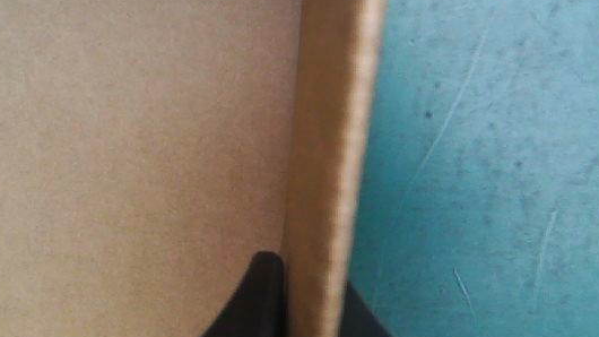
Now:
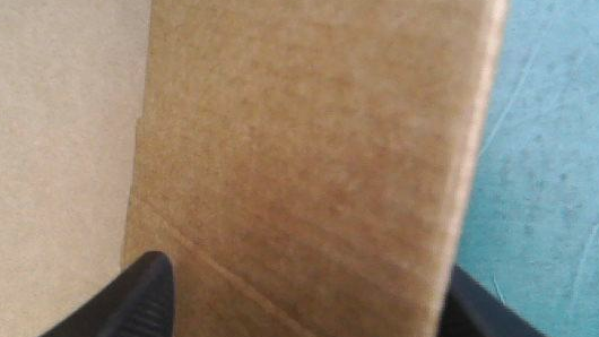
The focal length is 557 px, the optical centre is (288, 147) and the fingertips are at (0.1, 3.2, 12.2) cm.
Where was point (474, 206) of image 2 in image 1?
[429, 198]
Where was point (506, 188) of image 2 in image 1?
[462, 178]
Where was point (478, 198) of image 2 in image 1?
[434, 189]
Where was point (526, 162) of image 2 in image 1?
[480, 150]
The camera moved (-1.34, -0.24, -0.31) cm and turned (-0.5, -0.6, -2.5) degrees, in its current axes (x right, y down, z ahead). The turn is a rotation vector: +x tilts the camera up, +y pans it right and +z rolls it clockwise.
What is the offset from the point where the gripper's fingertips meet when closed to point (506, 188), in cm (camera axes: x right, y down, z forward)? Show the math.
In image 1: (462, 178)
Lens distortion: small
Corrected for the turn = (462, 178) rotated by (0.5, 0.6, 2.5) degrees = (467, 181)
Parallax in x = 467 - 506 = -39 px
Pixels from centre = 467 - 288 = 179 px
Depth = (focal length * move right - pixels from centre * move ahead) / parallax = (557 * (-1.34) - 179 * (-0.31)) / (-39) = (-746.38 - (-55.49)) / (-39) = -690.89 / (-39) = 17.7 cm
Right of the camera = (x - centre x) * depth / focal length = (506 - 288) * 17.7 / 557 = 6.9 cm
Down from the camera = (y - centre y) * depth / focal length = (188 - 147) * 17.7 / 557 = 1.3 cm
From the fingertips = (right, down, depth) - fingertips = (6.9, 1.3, 17.7) - (0.1, 3.2, 12.2) = (6.8, -1.9, 5.5) cm
If I closed now, would that point be between the fingertips? no
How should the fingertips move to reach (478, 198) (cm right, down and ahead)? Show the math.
In image 1: (434, 189)
Lens distortion: small
Corrected for the turn = (434, 189) rotated by (0.5, 0.6, 2.5) degrees = (438, 191)
Parallax in x = 438 - 478 = -40 px
Pixels from centre = 438 - 288 = 150 px
Depth = (focal length * move right - pixels from centre * move ahead) / parallax = (557 * (-1.34) - 150 * (-0.31)) / (-40) = (-746.38 - (-46.5)) / (-40) = -699.88 / (-40) = 17.5 cm
Right of the camera = (x - centre x) * depth / focal length = (478 - 288) * 17.5 / 557 = 6.0 cm
Down from the camera = (y - centre y) * depth / focal length = (198 - 147) * 17.5 / 557 = 1.6 cm
From the fingertips = (right, down, depth) - fingertips = (6.0, 1.6, 17.5) - (0.1, 3.2, 12.2) = (5.9, -1.6, 5.3) cm
If I closed now, would that point be between the fingertips? no
